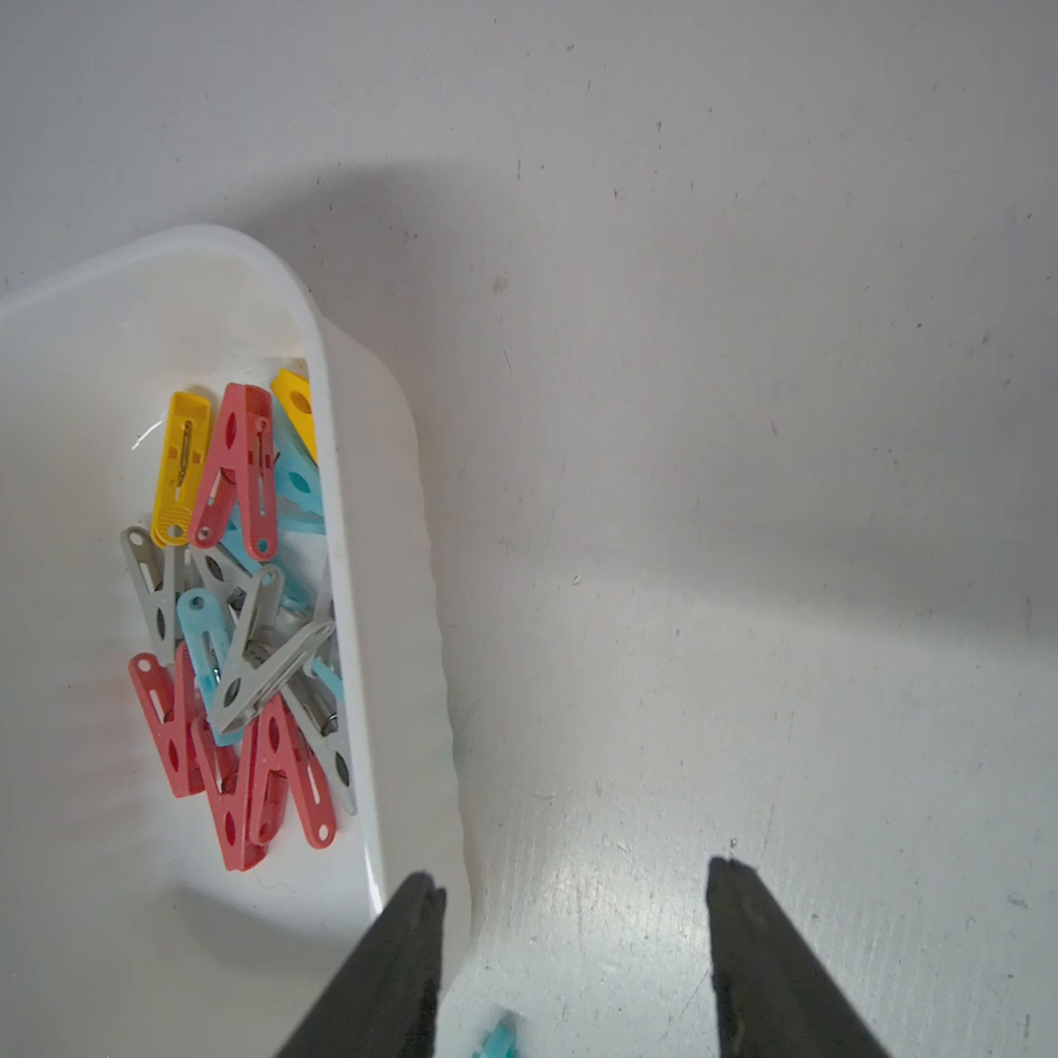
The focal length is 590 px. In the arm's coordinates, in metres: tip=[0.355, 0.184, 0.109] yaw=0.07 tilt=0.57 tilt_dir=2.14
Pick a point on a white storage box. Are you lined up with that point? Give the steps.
White storage box: at (43, 548)
Going straight down, the gripper lands at: (613, 727)
Gap right in the image ≈ -0.206 m
Gap up in the image ≈ 0.050 m
Image right, in the arm's axes = (cos(yaw), sin(yaw)) = (cos(0.07), sin(0.07)) = (0.998, 0.070)
Image up, in the arm's axes = (-sin(yaw), cos(yaw)) = (-0.070, 0.998)
Move = gap right · image right + gap up · image up = -0.206 · (0.998, 0.070) + 0.050 · (-0.070, 0.998) = (-0.209, 0.035) m
Goal = tip + move = (0.355, 0.184) + (-0.209, 0.035) = (0.146, 0.219) m
Length of the move = √((-0.209)² + 0.035²) = 0.212 m
Lined up (within 0.02 m)? 0.212 ≥ 0.02, so no
